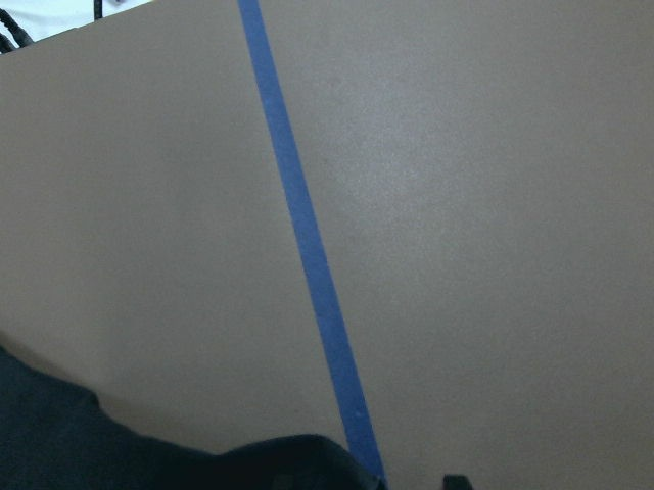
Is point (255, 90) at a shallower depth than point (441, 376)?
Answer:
no
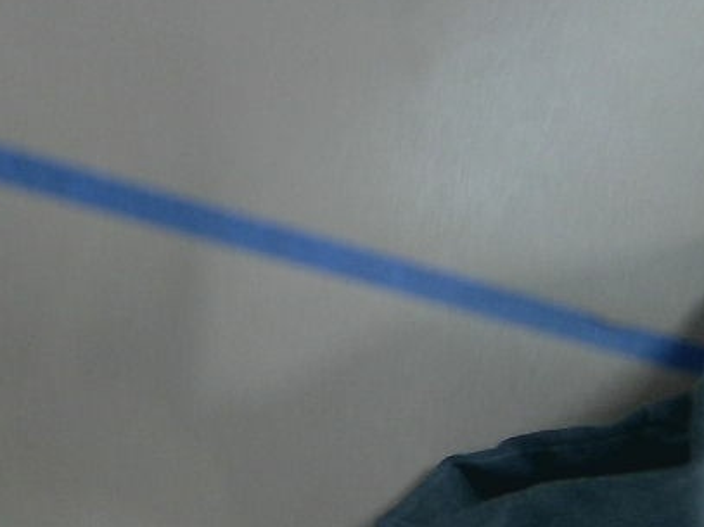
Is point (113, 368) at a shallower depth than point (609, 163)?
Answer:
yes
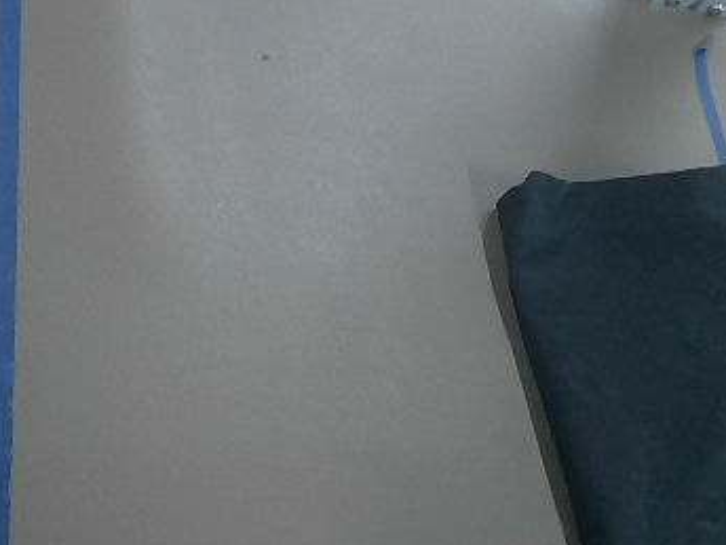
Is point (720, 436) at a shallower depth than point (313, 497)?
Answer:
no
